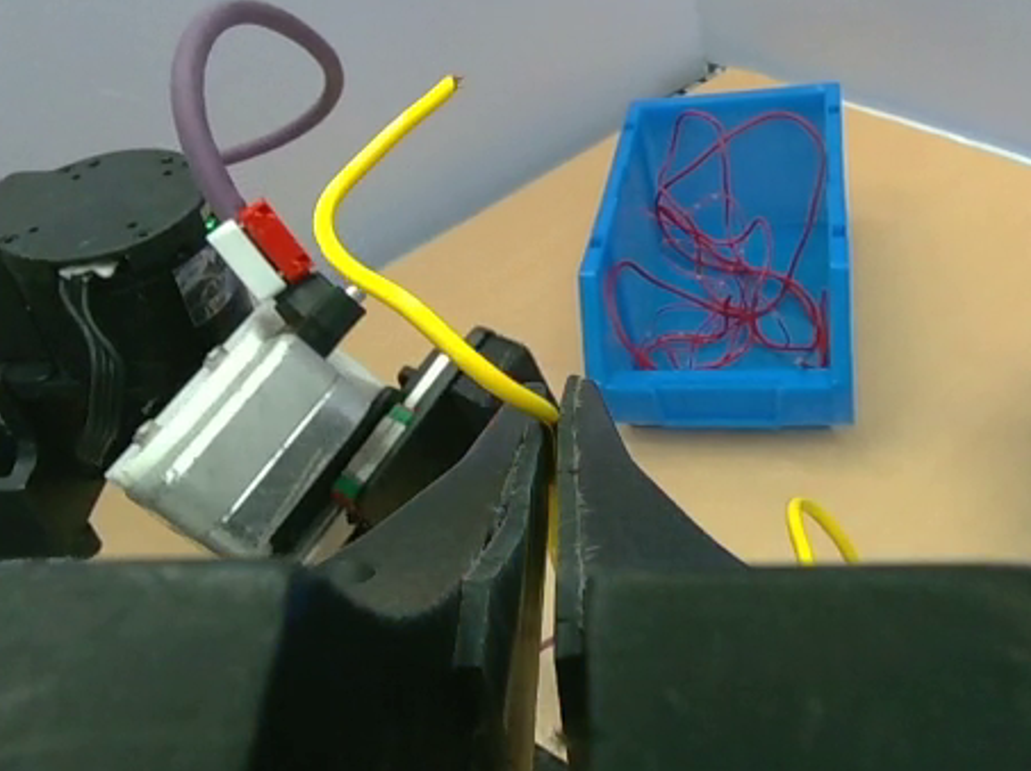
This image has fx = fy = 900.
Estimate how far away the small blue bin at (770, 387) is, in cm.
49.1
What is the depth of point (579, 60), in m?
0.858
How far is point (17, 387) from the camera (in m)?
0.252
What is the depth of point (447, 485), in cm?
9.9
